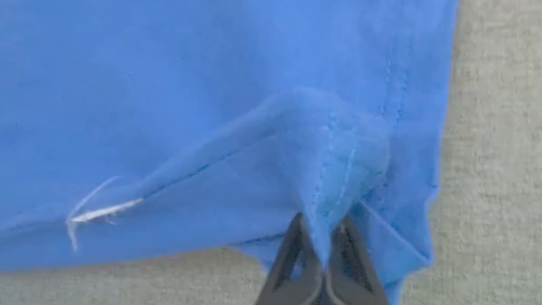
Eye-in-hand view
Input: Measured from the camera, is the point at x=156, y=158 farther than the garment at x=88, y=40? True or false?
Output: False.
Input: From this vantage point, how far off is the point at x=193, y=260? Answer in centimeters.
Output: 17.1
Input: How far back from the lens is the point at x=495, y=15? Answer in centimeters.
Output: 14.4
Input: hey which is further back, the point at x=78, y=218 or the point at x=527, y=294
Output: point at x=78, y=218
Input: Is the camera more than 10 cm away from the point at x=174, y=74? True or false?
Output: True.
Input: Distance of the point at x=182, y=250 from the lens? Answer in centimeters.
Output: 16.7
